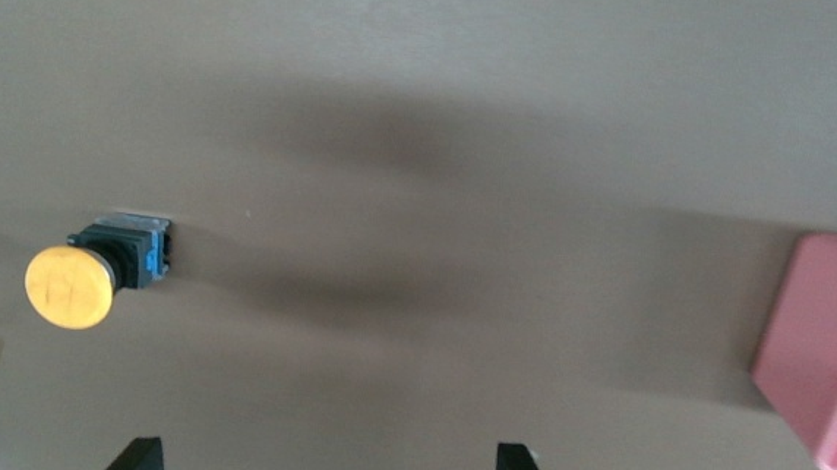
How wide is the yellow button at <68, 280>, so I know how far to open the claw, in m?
0.039 meters, roughly.
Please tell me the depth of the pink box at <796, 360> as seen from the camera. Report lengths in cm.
Looks like 29.1 centimeters.
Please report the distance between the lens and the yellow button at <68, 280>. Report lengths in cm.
Its depth is about 24.7 centimeters.
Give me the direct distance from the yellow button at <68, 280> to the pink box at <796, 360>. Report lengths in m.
About 0.359 meters apart.
